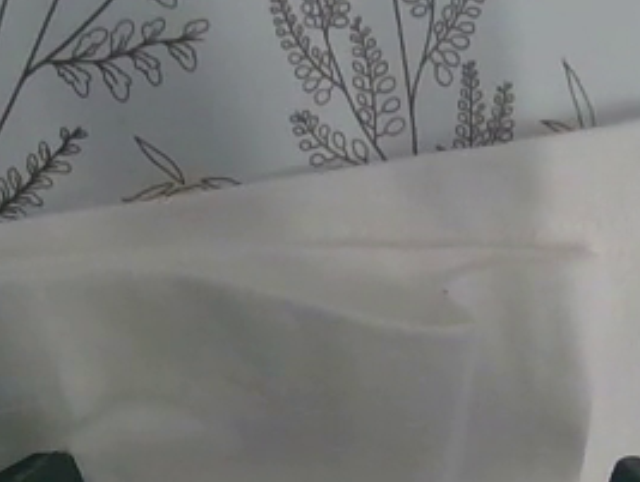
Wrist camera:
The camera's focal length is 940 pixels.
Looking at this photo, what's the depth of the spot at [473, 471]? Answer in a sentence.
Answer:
The depth is 157mm.
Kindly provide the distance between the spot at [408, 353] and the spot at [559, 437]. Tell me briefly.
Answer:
Straight line: 33mm.
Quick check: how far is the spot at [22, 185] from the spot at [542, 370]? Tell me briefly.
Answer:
About 88mm apart.
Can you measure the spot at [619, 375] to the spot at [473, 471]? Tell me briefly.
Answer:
Straight line: 30mm.
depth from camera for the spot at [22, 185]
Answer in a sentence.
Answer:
The depth is 142mm.
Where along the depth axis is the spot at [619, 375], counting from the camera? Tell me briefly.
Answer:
Approximately 159mm.
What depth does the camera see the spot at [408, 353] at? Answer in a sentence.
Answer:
That's 151mm.
